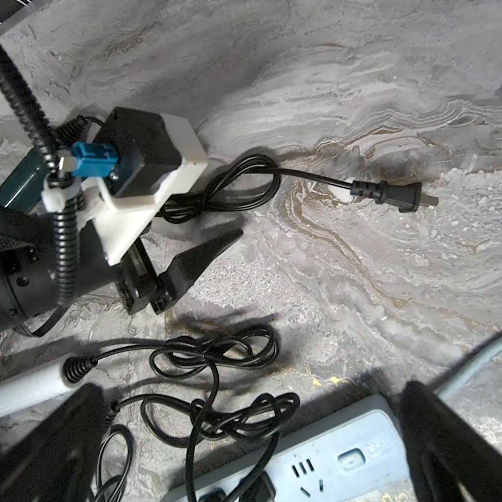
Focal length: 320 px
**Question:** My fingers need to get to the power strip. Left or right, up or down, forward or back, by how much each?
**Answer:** 6.2 centimeters right; 15.4 centimeters down; 7.2 centimeters forward.

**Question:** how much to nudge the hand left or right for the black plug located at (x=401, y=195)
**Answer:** 10.5 centimeters right.

